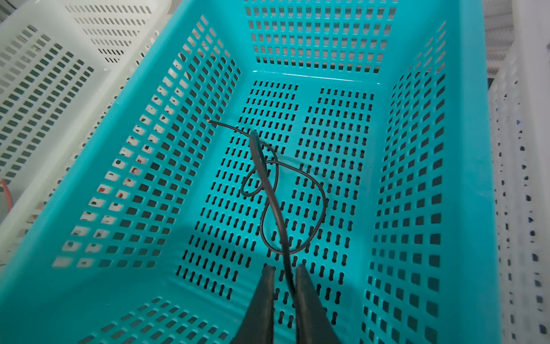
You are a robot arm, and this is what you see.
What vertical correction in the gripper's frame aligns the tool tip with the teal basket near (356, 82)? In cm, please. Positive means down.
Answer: -6.5
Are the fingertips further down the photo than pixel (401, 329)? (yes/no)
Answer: no
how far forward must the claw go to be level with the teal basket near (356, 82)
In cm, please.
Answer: 20.7
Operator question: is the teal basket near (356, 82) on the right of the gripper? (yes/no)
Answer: yes
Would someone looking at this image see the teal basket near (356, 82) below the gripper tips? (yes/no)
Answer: no
